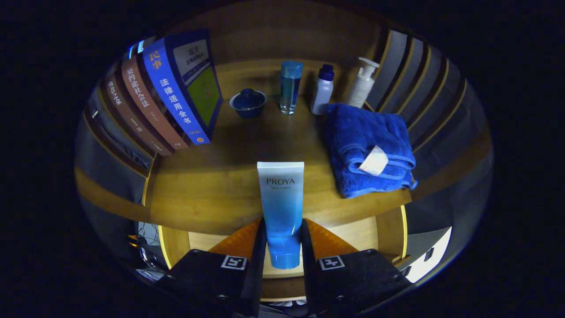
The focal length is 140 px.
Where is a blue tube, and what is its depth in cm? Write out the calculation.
Pixel: (281, 207)
Edge pixels: (263, 215), (302, 215)
Size in the image = 302 − 263 = 39 px
Actual size ≈ 3.4 cm
Depth = focal length × actual size / size in the image = 140 × 3.4 / 39 = 12.2 cm
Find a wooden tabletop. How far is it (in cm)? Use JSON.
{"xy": [212, 185], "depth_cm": 21.2}
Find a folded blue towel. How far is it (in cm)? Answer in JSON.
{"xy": [368, 148], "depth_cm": 18.1}
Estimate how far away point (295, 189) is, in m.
0.114
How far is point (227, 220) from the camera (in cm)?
18.8
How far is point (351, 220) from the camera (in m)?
0.199
